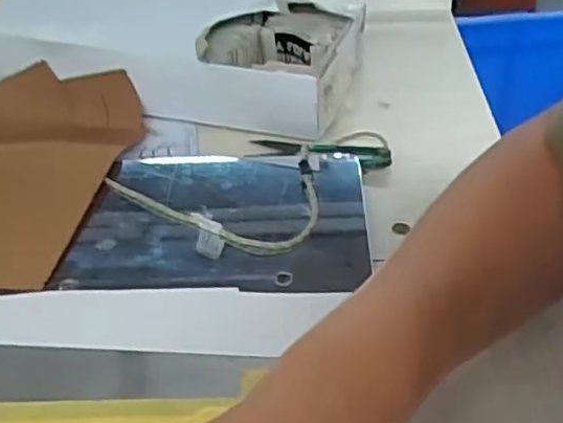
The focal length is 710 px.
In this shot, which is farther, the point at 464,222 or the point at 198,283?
the point at 198,283

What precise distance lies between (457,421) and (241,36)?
0.371 m

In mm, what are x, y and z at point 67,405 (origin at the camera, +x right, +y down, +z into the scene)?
(-100, 92, 342)

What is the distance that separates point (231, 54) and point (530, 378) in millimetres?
342

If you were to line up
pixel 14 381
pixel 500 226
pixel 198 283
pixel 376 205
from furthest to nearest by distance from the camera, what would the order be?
1. pixel 376 205
2. pixel 198 283
3. pixel 14 381
4. pixel 500 226

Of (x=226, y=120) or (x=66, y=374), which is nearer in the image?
(x=66, y=374)

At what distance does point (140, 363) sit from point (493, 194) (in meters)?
0.193

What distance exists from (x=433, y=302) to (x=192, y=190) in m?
0.232

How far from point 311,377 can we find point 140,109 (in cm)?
36.8

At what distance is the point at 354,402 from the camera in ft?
0.768

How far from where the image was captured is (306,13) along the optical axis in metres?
0.604

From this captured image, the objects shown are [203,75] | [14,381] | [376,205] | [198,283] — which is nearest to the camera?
[14,381]

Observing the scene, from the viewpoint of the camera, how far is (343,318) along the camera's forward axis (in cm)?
27.8

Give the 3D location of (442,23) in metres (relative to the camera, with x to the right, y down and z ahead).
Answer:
(0.157, -0.184, 0.691)

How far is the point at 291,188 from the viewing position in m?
0.474

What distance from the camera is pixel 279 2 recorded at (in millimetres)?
597

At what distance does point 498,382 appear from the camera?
361 millimetres

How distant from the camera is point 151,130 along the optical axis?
565mm

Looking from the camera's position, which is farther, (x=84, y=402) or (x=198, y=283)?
(x=198, y=283)

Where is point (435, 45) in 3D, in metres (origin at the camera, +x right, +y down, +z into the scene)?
(0.146, -0.157, 0.667)

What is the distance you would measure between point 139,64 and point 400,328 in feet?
1.147

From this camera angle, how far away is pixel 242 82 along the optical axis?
523 mm

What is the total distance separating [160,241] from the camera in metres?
0.434
